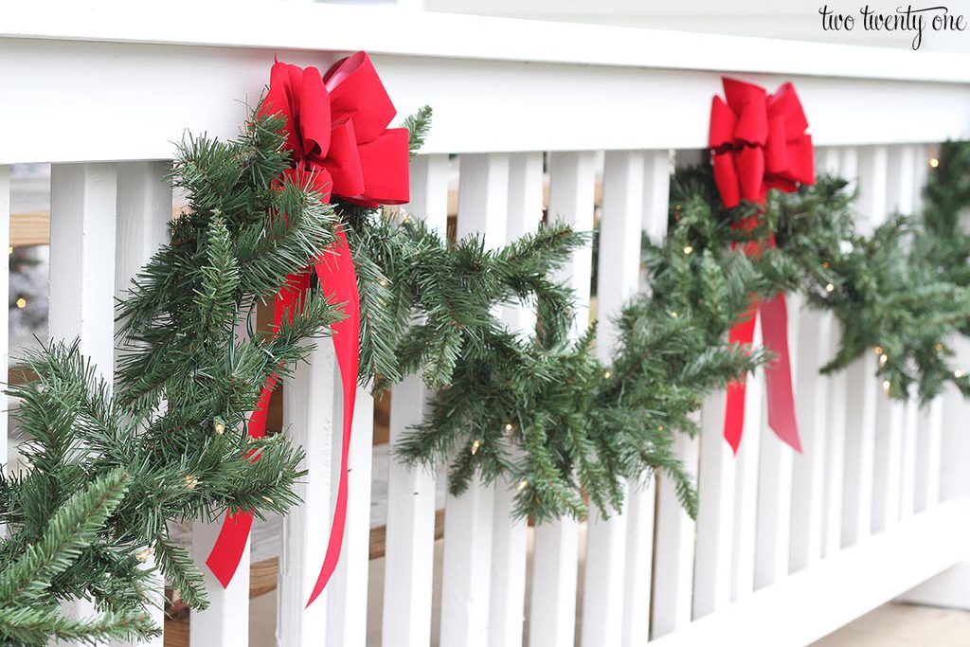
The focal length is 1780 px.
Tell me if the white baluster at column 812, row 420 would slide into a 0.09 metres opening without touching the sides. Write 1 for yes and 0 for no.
1
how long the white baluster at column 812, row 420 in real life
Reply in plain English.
The maximum extent of the white baluster at column 812, row 420 is roughly 0.66 metres.
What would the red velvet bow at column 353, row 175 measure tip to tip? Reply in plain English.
The length of the red velvet bow at column 353, row 175 is about 0.60 metres.
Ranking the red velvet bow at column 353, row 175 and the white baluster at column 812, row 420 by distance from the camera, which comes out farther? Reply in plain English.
Looking at the red velvet bow at column 353, row 175 and the white baluster at column 812, row 420, the one further back is the white baluster.
